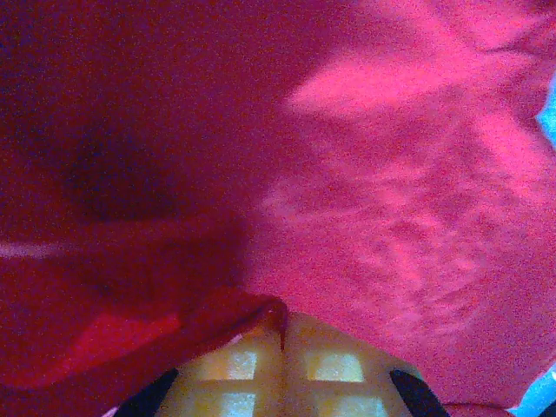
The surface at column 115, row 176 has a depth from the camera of 3.2in.
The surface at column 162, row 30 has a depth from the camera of 2.7in.
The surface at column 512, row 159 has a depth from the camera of 5.7in.
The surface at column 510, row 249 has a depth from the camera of 7.4in.
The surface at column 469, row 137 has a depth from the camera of 4.9in.
